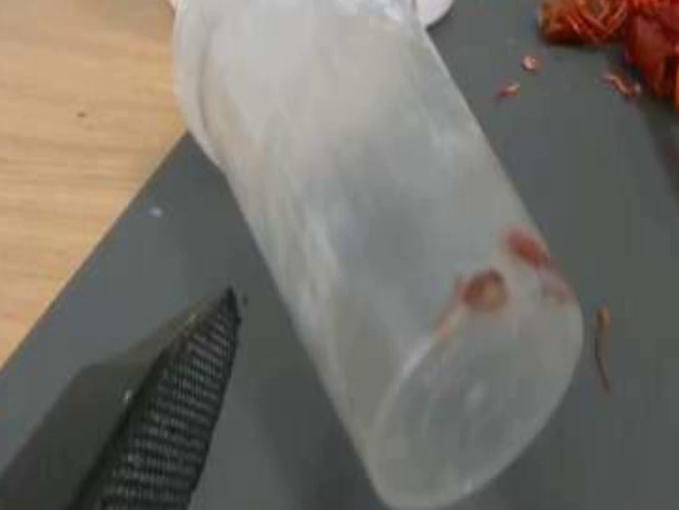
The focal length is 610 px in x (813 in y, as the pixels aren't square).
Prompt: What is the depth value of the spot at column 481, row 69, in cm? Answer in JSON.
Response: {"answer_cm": 34.5}

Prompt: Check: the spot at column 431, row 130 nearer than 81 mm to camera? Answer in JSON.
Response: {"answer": false}

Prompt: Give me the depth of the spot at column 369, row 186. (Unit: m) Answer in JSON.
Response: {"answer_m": 0.148}

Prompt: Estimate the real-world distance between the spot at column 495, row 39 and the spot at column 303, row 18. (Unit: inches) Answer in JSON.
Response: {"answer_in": 8.8}

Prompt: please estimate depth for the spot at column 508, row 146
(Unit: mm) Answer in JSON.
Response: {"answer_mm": 287}

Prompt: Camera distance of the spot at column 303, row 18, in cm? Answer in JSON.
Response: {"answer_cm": 18.3}

